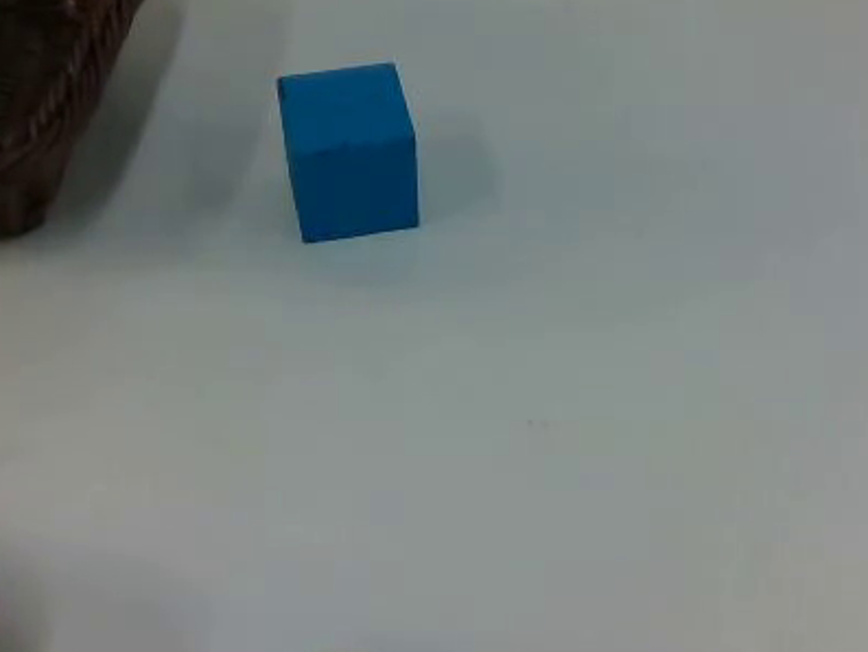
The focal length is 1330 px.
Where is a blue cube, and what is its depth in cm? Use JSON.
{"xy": [348, 132], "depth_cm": 51.6}
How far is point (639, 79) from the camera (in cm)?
61.6
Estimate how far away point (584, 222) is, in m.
0.55
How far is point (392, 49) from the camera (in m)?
0.63
